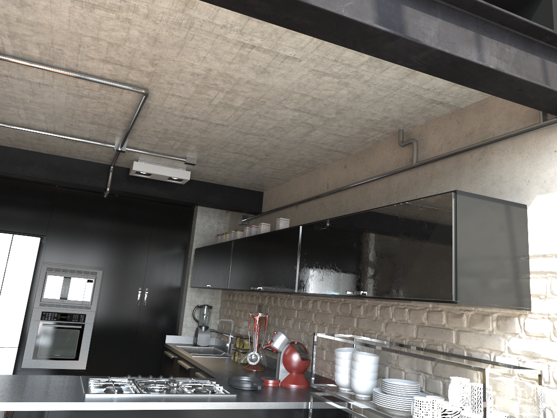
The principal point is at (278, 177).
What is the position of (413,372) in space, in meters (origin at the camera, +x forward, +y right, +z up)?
(2.37, 0.66, -0.96)

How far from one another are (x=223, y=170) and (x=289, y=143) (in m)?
1.00

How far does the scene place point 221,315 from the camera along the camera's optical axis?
528cm

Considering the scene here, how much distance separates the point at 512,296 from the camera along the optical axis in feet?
6.05

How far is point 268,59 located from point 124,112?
1.20 meters

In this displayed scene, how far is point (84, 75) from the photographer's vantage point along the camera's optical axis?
2377 mm

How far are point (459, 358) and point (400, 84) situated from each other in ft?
4.11

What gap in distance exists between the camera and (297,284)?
2.88 meters

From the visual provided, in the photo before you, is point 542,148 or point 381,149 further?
point 381,149

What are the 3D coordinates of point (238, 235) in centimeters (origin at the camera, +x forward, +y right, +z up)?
(428, -36, -51)

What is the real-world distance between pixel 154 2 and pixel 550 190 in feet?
5.48

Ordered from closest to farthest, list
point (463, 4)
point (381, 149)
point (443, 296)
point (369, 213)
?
point (463, 4), point (443, 296), point (369, 213), point (381, 149)

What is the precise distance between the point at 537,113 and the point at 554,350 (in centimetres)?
93

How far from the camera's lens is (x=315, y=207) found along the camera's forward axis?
367 cm

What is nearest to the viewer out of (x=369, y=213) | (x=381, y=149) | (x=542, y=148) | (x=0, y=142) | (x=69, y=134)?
(x=542, y=148)

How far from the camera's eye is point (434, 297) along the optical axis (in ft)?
5.99

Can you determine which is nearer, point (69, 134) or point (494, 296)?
point (494, 296)

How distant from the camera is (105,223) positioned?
5.18 meters

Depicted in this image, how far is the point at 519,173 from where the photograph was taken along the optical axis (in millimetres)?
2033

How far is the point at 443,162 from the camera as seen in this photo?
247cm

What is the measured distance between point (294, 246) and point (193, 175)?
1628 millimetres

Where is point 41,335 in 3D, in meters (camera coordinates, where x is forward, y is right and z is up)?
(4.73, -2.33, -1.55)

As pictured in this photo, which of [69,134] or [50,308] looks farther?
[50,308]
